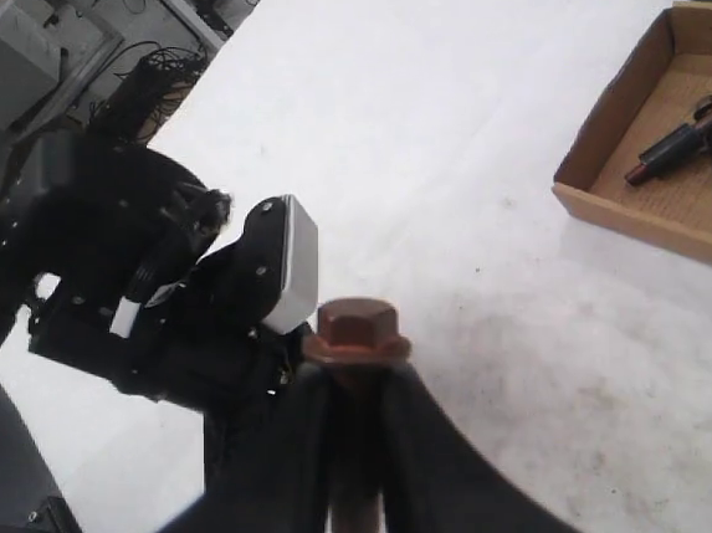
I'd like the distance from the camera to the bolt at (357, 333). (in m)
Looks like 0.105 m.
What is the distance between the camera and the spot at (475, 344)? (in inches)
Maybe 15.8 in.
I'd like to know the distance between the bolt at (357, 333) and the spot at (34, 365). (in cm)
Around 64.7 cm.
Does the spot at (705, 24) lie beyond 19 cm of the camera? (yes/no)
yes
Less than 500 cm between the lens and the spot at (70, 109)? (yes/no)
yes
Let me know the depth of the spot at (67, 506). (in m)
Close to 0.531 m.
